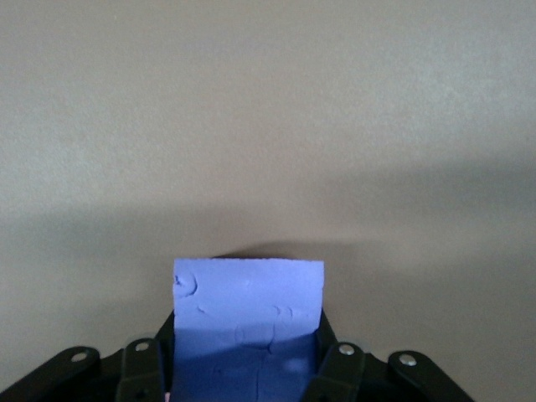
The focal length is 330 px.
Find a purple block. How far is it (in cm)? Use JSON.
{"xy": [248, 313], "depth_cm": 12.5}
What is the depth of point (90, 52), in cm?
17.1
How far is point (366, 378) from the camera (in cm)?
10.5
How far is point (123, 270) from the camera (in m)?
0.18
